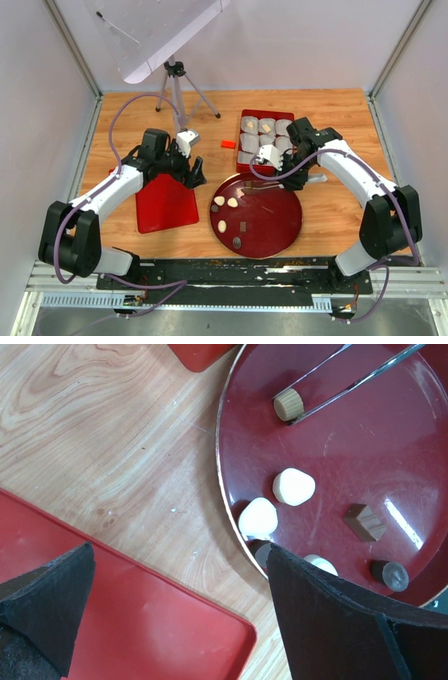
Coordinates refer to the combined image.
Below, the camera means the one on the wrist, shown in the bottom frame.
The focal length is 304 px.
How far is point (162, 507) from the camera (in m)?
0.248
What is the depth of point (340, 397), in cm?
28.6
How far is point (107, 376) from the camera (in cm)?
23.7
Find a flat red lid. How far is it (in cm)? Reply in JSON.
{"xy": [91, 624], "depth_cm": 23.3}
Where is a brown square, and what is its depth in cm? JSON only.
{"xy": [365, 522], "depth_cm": 27.5}
